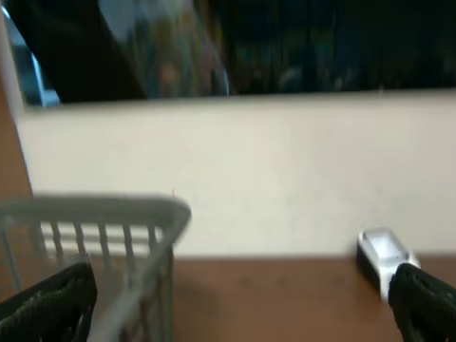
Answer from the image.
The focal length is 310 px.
| the grey plastic lattice basket seen at x=77, y=228 forward separation from the fingertips along the gripper's pointing direction | 26 cm. |
| gripper lateral delta to the grey plastic lattice basket seen at x=77, y=228 | 22 cm left. |
